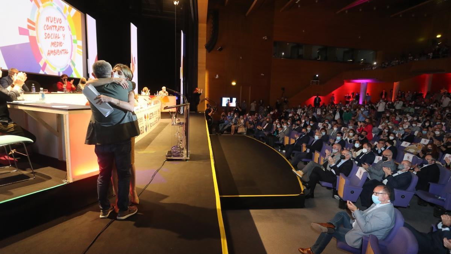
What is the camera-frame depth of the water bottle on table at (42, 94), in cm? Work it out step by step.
Edge pixels: (41, 87), (42, 101)
Physical size across the view ≈ 19.3 cm
Size in the image = sqrt((42 - 41)^2 + (101 - 87)^2) = 14 px
Focal length ≈ 230 px
Depth = focal length * physical size / size in the image = 230 * 19.3 / 14 = 317.1 cm
